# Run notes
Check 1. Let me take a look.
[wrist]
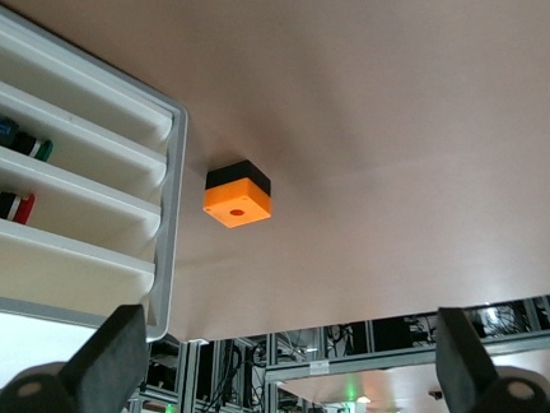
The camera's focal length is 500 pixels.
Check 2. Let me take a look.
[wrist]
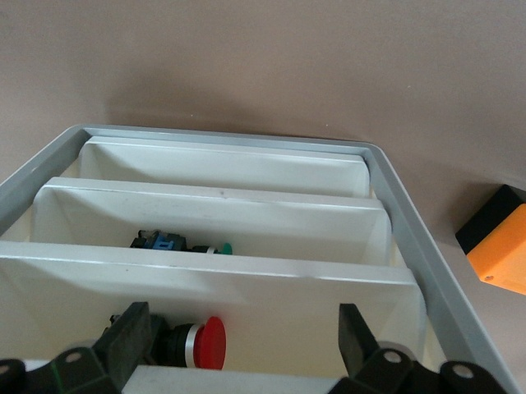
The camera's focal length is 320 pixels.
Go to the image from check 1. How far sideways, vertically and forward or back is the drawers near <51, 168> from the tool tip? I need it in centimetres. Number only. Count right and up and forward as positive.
-25.0, 1.4, 30.8
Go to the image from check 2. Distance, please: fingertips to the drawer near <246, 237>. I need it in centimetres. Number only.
10.0
